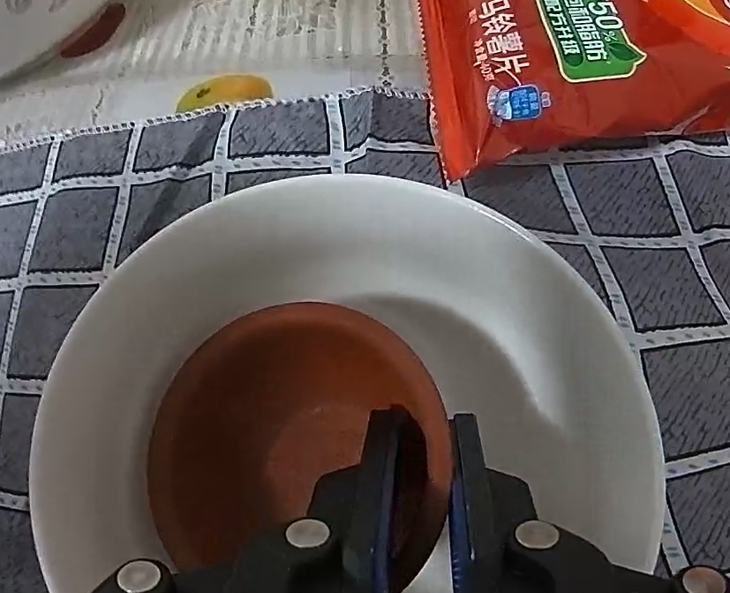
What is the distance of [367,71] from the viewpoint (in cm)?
20.4

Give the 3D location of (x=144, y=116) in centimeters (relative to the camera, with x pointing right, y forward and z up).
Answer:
(-9.1, 20.0, 7.2)

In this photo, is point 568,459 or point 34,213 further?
point 34,213

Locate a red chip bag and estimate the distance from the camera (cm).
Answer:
(623,35), 14.6 cm

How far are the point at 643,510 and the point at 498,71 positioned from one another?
12.8cm

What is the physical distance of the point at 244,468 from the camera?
0.394 ft

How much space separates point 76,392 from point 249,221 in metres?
0.053

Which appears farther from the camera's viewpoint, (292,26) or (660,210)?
(292,26)

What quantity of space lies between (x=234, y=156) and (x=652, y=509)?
16.9cm

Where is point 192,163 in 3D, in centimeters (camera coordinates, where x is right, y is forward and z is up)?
(-6.4, 18.9, 4.8)

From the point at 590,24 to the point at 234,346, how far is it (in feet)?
0.471

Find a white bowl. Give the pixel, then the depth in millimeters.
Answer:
(500, 291), 112 millimeters

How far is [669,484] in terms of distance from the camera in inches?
5.11

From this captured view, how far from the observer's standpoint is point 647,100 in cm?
15.1

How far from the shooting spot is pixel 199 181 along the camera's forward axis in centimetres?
18.6

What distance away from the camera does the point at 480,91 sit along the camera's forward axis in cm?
15.4

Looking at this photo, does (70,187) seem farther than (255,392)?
Yes

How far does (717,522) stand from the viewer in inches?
4.64

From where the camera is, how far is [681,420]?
13.7 centimetres
